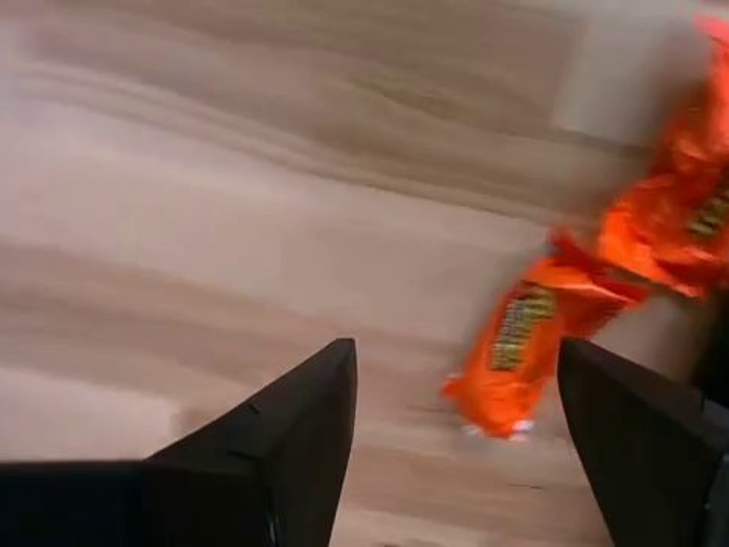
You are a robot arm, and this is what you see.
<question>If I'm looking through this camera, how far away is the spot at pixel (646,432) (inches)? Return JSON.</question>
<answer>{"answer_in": 2.7}</answer>
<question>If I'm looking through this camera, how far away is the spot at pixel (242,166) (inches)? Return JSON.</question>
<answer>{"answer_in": 6.8}</answer>
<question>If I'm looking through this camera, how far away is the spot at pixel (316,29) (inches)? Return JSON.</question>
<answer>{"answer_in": 6.2}</answer>
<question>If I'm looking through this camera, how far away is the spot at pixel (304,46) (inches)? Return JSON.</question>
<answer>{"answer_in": 6.2}</answer>
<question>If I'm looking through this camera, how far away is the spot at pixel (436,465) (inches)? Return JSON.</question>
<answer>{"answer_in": 7.8}</answer>
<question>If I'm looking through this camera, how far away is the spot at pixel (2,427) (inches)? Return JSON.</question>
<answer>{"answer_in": 8.8}</answer>
